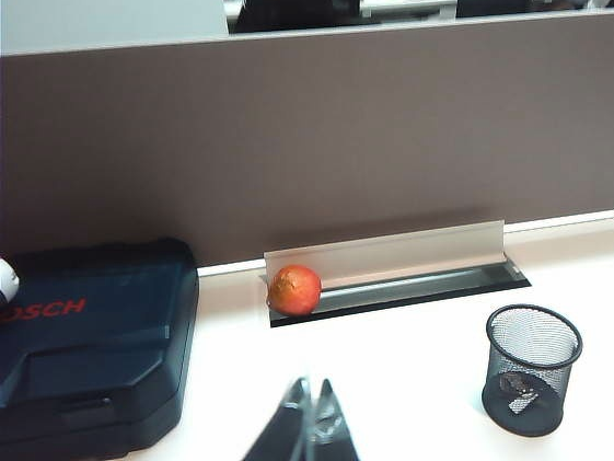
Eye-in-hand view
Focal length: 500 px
Question: If you measured straight from the dark blue case at (93, 346) to the basket at (532, 368) with a ruler, what would you get?
A) 67.0 cm
B) 27.9 cm
C) 103.9 cm
D) 43.3 cm
Answer: D) 43.3 cm

Question: What's the real length of the basket, longest dimension?
A) 13.0 cm
B) 43.7 cm
C) 23.8 cm
Answer: A) 13.0 cm

Question: So how far away from us is the dark blue case in this picture?
A) 32.4 cm
B) 50.8 cm
Answer: B) 50.8 cm

Question: How much distance separates the camera from the basket?
A) 23.2 cm
B) 46.0 cm
Answer: B) 46.0 cm

